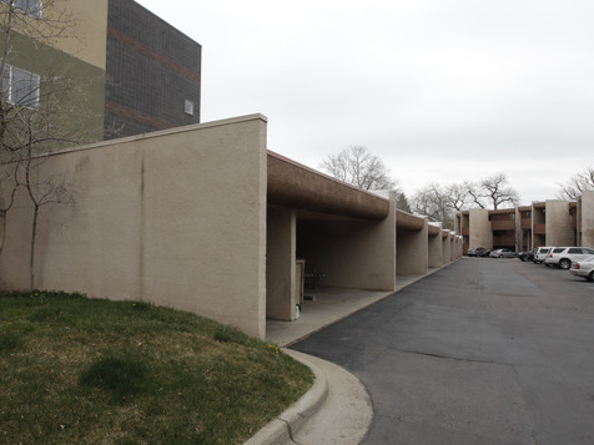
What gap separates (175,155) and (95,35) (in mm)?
11490

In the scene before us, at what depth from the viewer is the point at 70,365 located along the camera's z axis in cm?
392

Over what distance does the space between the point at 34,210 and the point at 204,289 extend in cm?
566

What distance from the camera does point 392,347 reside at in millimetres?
7361

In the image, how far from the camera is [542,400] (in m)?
4.97

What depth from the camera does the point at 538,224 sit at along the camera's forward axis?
200ft

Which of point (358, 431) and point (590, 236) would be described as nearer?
point (358, 431)

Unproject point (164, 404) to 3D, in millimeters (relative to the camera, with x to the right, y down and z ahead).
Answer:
(-1195, 1634, 3522)

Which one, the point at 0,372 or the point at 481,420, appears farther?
the point at 481,420

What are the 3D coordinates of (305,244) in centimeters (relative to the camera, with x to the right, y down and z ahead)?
(30, 98, 1738)

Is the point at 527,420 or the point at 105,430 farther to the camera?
the point at 527,420

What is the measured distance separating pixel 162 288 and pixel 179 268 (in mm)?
568

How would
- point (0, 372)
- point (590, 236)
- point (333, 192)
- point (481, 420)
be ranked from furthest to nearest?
1. point (590, 236)
2. point (333, 192)
3. point (481, 420)
4. point (0, 372)

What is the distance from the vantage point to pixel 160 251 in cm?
760

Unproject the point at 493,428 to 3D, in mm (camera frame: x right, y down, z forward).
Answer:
(1963, 2077, 4177)

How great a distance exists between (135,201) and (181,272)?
1.83 m

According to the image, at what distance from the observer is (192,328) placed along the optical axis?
19.5 feet

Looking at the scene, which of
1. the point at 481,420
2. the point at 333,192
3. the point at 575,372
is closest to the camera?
the point at 481,420

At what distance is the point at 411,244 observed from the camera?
25.4 meters

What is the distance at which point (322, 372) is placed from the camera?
5596mm

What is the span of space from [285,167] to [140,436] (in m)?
5.74

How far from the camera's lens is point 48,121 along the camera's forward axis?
333 inches

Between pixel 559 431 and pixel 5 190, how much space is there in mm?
12356
